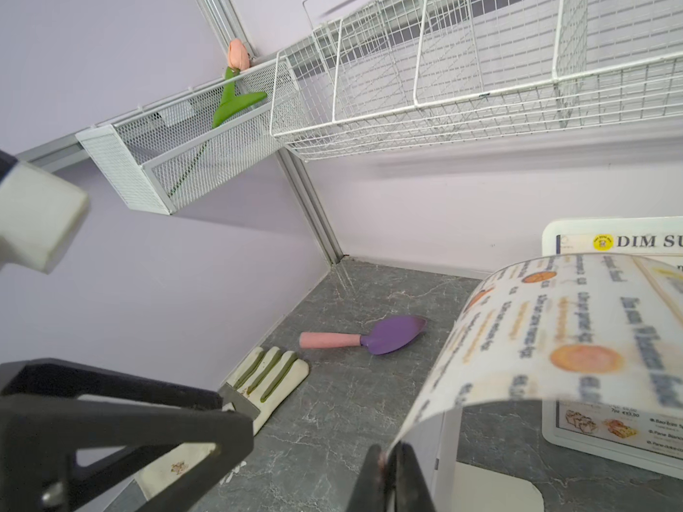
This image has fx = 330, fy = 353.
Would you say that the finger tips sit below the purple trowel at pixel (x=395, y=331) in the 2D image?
yes
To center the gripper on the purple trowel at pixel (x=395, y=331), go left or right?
right
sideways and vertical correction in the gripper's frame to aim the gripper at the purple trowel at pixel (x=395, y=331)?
1.1 cm right, 21.7 cm down
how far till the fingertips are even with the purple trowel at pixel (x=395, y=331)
37.5 cm
